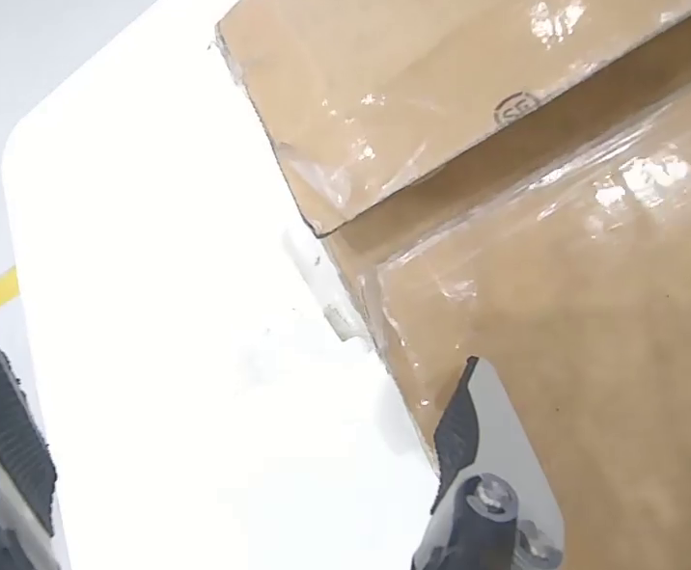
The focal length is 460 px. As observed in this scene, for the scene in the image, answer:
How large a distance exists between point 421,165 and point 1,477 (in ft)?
0.437

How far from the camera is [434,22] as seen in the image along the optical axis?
0.517 ft

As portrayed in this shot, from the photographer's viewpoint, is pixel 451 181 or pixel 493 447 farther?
pixel 451 181

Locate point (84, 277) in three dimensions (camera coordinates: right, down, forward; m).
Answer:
(-0.243, -0.011, 0.397)

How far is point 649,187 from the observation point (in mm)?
135

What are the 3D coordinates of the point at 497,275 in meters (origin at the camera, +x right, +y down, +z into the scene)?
(0.041, -0.002, 0.140)

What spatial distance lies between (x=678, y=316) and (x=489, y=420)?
0.057 metres

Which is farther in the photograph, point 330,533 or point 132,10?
point 132,10

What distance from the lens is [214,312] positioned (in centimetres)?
35.1

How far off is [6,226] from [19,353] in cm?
43.0

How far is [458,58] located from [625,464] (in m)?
0.120

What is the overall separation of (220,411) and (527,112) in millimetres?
279

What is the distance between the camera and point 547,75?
14.2 cm

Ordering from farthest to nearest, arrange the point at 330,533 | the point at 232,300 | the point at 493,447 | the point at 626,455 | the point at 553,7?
the point at 232,300 → the point at 330,533 → the point at 553,7 → the point at 626,455 → the point at 493,447

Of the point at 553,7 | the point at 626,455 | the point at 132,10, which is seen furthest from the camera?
the point at 132,10

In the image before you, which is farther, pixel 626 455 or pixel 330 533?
pixel 330 533

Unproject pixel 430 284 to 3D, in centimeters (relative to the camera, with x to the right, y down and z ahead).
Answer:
(2.4, 0.0, 14.3)

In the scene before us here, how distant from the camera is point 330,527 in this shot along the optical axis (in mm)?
300

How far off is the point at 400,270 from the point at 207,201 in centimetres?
26.4

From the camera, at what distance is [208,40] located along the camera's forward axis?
39.3 centimetres

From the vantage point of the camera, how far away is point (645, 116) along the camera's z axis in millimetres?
139

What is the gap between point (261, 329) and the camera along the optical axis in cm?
33.8

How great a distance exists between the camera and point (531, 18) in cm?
14.8
